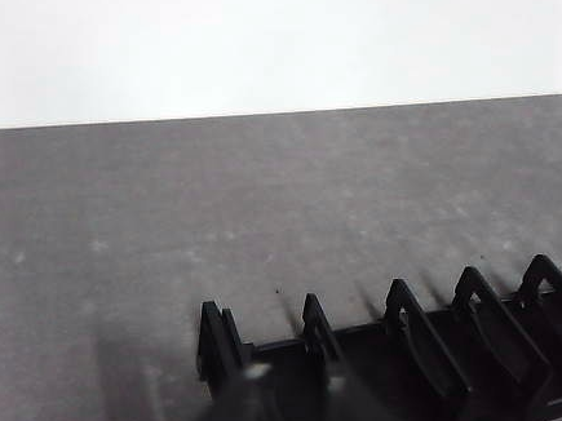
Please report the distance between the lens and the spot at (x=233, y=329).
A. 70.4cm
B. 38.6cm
B.
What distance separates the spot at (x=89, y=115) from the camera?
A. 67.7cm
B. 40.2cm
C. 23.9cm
A.
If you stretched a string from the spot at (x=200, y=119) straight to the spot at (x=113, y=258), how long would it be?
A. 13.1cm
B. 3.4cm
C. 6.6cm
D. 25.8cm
D.
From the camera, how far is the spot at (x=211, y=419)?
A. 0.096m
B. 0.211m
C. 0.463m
A.
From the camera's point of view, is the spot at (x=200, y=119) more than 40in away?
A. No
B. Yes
A.
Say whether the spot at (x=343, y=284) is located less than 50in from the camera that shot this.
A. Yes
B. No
A.
